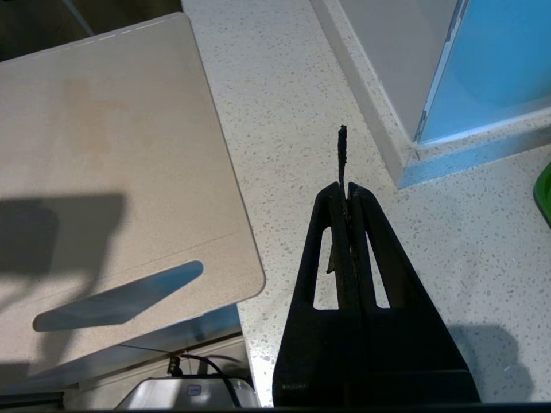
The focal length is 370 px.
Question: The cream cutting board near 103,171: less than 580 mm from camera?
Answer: Yes.

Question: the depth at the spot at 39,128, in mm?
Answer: 444 mm.

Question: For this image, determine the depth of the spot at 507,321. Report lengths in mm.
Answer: 292 mm.

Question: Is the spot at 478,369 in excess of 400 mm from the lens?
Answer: No.

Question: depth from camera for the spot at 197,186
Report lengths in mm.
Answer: 387 mm.

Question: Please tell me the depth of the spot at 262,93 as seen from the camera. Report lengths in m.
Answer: 0.43 m.

